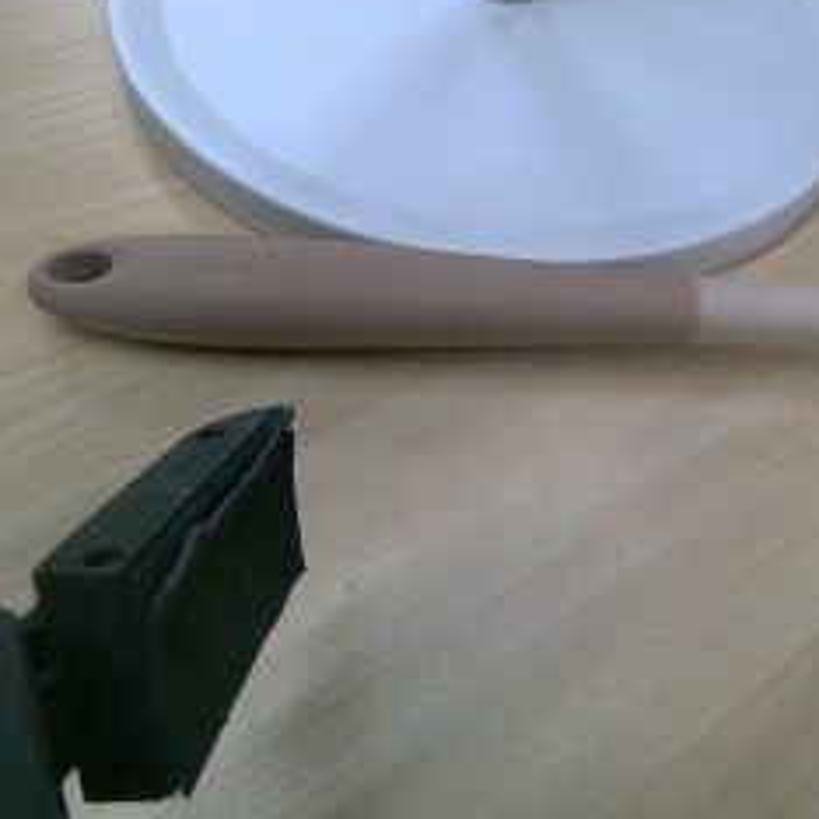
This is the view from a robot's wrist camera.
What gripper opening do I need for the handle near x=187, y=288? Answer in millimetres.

20 mm

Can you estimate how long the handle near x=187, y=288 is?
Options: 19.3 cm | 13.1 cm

13.1 cm

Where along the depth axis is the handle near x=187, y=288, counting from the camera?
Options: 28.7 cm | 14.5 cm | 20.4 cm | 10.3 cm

14.5 cm

